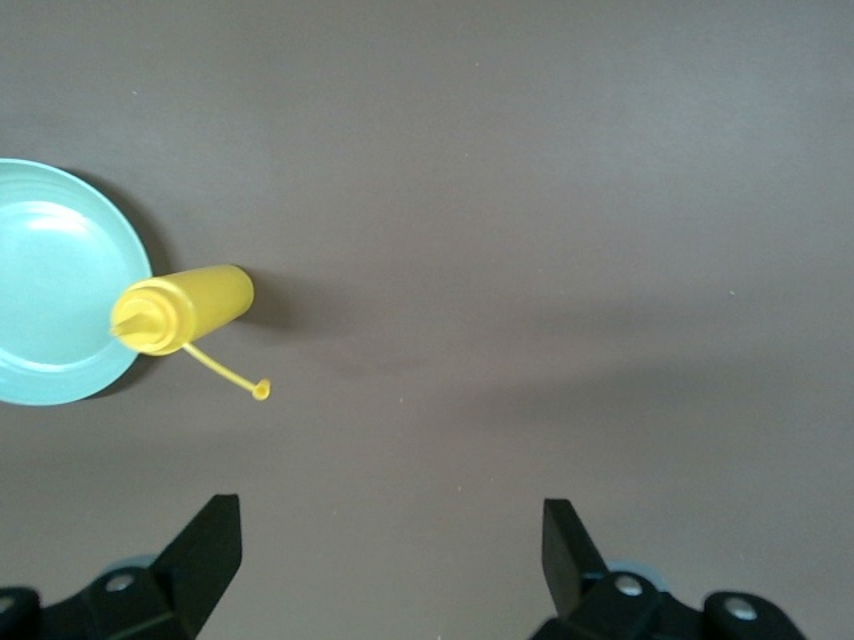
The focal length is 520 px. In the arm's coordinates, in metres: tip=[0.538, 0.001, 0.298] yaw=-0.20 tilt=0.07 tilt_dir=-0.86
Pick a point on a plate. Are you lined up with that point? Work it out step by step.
Plate: pixel (72, 252)
Where the gripper would land: (396, 336)
Error right in the picture ~ -0.266 m
Error up in the picture ~ 0.079 m
Picture right, in the arm's axes = (cos(yaw), sin(yaw)) = (cos(-0.20), sin(-0.20)) = (0.980, -0.199)
Picture up, in the arm's axes = (-sin(yaw), cos(yaw)) = (0.199, 0.980)
Move = error right * picture right + error up * picture up = -0.266 * (0.980, -0.199) + 0.079 * (0.199, 0.980) = (-0.245, 0.130) m
Target = tip + move = (0.538, 0.001) + (-0.245, 0.130) = (0.293, 0.131) m
Distance to move = sqrt((-0.245)**2 + 0.130**2) = 0.277 m
Lined up (within 0.02 m)? 0.277 >= 0.02, so no
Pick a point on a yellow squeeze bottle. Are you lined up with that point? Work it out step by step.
Yellow squeeze bottle: pixel (164, 312)
Where the gripper would land: (396, 336)
Error right in the picture ~ -0.133 m
Error up in the picture ~ 0.046 m
Picture right, in the arm's axes = (cos(yaw), sin(yaw)) = (cos(-0.20), sin(-0.20)) = (0.980, -0.199)
Picture up, in the arm's axes = (-sin(yaw), cos(yaw)) = (0.199, 0.980)
Move = error right * picture right + error up * picture up = -0.133 * (0.980, -0.199) + 0.046 * (0.199, 0.980) = (-0.121, 0.072) m
Target = tip + move = (0.538, 0.001) + (-0.121, 0.072) = (0.417, 0.073) m
Distance to move = sqrt((-0.121)**2 + 0.072**2) = 0.141 m
Lined up (within 0.02 m)? 0.141 >= 0.02, so no
